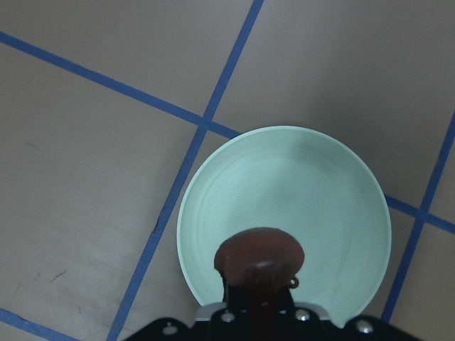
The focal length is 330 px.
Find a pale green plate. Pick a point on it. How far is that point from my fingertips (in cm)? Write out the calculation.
Where the fingertips would meet: at (254, 289), depth ≈ 16.0 cm
Pale green plate: at (291, 179), depth ≈ 32.6 cm
Forward = object depth - fingertip depth = 32.6 - 16.0 = 16.6 cm
Right of the fingertips ≈ 4.9 cm
Down from the fingertips ≈ -4.9 cm
Distance = √(forward² + right² + down²) = √(16.6² + 4.9² + (-4.9)²) = 18.0 cm
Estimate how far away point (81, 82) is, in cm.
32.1
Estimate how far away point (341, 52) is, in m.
0.341
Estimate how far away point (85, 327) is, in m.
0.307
